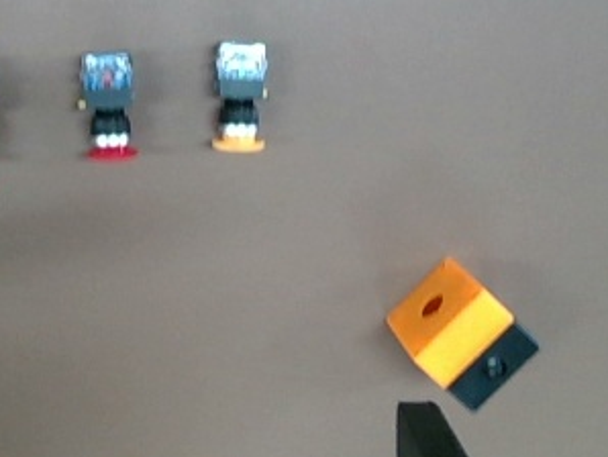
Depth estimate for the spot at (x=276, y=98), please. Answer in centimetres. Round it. 59 cm.
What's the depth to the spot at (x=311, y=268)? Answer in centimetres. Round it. 63 cm.
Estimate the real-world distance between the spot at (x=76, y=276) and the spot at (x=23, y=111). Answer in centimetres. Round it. 13 cm.
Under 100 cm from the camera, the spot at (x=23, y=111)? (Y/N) Y.
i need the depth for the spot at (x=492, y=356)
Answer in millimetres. 595 mm.
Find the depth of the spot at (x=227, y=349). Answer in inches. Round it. 25 in.
